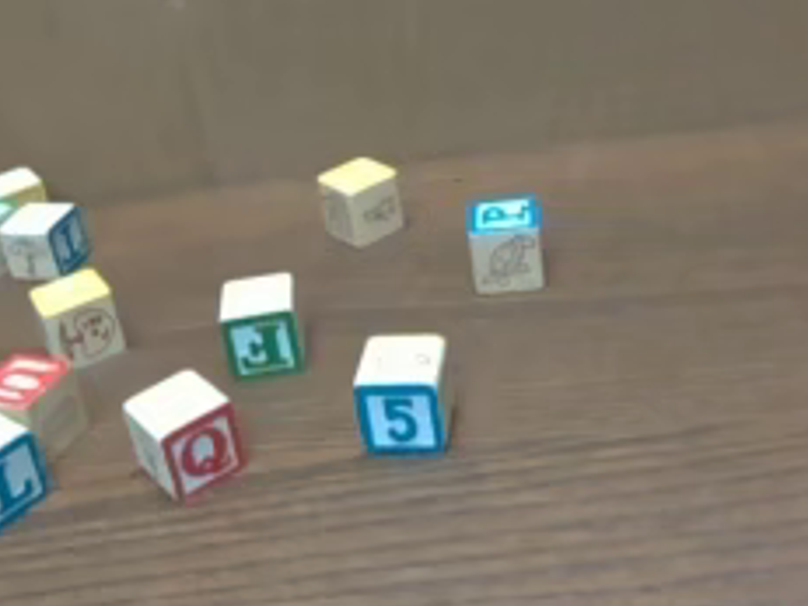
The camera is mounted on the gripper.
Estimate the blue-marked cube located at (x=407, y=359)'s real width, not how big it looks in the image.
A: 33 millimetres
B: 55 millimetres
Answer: A
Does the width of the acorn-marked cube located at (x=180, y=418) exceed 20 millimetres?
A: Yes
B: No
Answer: A
